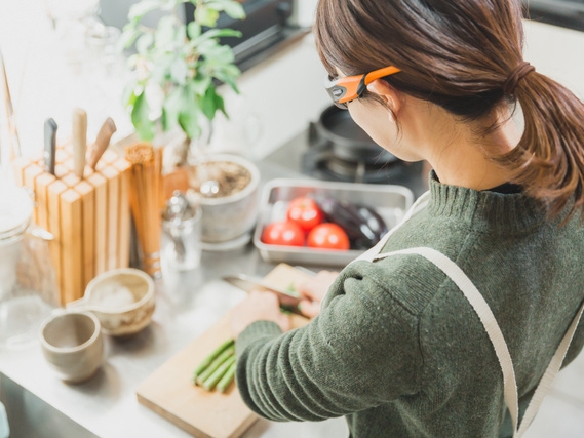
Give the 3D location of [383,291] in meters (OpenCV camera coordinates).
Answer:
(0.09, 0.07, 0.70)

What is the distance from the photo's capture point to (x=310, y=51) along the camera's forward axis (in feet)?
6.54

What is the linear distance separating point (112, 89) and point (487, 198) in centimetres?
88

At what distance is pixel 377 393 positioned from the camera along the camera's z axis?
2.42 feet

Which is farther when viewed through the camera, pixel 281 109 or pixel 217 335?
pixel 281 109

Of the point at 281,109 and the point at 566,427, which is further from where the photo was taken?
the point at 281,109

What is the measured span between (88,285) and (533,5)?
100 centimetres

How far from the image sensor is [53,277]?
1180 millimetres

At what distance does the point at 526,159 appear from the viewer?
0.67 metres

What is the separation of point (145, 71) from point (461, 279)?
2.50 feet

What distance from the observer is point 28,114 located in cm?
128

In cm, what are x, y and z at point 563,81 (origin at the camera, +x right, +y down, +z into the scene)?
(30, -15, 80)

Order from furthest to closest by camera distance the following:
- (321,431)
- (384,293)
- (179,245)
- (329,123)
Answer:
(329,123)
(179,245)
(321,431)
(384,293)

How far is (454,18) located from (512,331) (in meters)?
0.33

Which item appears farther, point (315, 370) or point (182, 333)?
point (182, 333)

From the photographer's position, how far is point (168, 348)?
1168 millimetres

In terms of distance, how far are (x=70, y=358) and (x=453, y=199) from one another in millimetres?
599

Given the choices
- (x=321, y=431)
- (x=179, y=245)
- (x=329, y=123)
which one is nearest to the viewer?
(x=321, y=431)

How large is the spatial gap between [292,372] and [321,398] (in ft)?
0.15

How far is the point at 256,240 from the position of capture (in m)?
1.36

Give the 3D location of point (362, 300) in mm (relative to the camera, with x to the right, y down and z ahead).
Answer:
(70, 81, 711)

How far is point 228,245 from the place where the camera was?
139cm

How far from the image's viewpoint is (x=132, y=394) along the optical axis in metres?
1.08
